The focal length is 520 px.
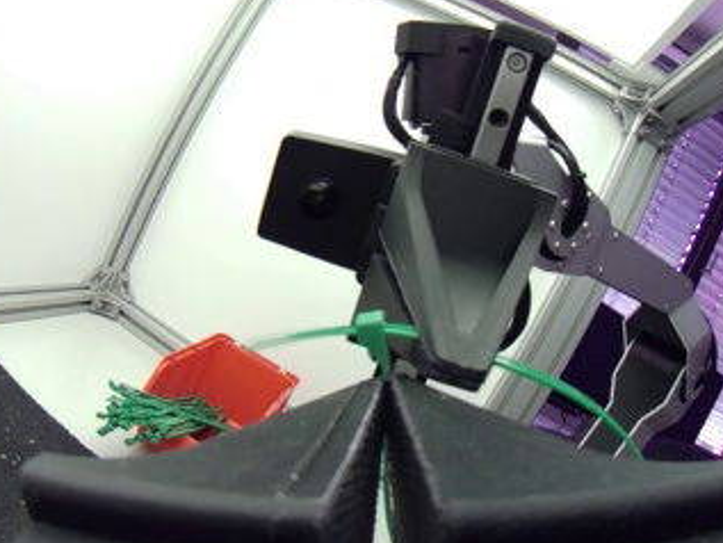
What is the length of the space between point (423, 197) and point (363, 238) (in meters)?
0.049

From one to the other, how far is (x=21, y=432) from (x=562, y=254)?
538mm

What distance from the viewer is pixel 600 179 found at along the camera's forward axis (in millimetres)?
774

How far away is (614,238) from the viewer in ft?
1.056

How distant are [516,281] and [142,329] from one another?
876mm

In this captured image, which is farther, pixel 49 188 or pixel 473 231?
pixel 49 188

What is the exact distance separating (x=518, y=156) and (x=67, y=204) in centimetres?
72.8

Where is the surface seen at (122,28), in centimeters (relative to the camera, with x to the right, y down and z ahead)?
(-34.9, -34.4, 63.0)

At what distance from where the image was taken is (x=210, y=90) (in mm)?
863

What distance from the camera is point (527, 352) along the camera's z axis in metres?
0.779

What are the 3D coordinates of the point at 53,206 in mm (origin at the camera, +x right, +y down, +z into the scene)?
(-477, -95, 695)

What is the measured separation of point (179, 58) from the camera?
794 mm

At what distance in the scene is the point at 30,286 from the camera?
0.713m

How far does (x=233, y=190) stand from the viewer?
87.7 centimetres

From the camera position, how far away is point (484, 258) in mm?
143

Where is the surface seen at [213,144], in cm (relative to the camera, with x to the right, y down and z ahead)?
(-26.6, -22.4, 88.0)

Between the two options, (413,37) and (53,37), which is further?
(53,37)

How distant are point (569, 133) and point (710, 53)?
0.314 metres

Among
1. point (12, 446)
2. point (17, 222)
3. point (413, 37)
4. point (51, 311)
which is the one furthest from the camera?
point (51, 311)

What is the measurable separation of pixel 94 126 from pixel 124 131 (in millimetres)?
74

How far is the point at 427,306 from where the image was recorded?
107 mm

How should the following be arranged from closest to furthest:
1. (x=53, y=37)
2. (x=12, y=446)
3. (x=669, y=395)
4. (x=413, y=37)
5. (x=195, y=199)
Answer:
1. (x=413, y=37)
2. (x=669, y=395)
3. (x=12, y=446)
4. (x=53, y=37)
5. (x=195, y=199)

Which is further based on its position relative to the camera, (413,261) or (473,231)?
(473,231)
